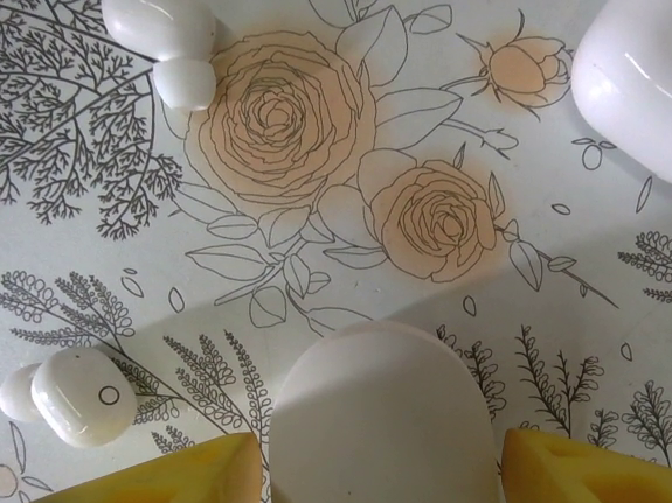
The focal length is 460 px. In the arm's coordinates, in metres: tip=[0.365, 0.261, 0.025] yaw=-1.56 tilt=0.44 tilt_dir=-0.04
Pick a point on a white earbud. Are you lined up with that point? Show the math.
White earbud: at (76, 390)
Spot straight below the gripper: (383, 453)
Offset right in the image ≈ -0.060 m
Offset up in the image ≈ 0.016 m
Image right, in the arm's axes = (cos(yaw), sin(yaw)) = (cos(-1.56), sin(-1.56)) = (0.011, -1.000)
Image up, in the arm's axes = (-sin(yaw), cos(yaw)) = (1.000, 0.011)
Move = offset right × image right + offset up × image up = -0.060 × (0.011, -1.000) + 0.016 × (1.000, 0.011) = (0.015, 0.060) m
New position = tip + move = (0.365, 0.261) + (0.015, 0.060) = (0.380, 0.321) m
Length of the move = √(0.015² + 0.060²) = 0.062 m
Lined up (within 0.02 m)? 0.062 ≥ 0.02, so no
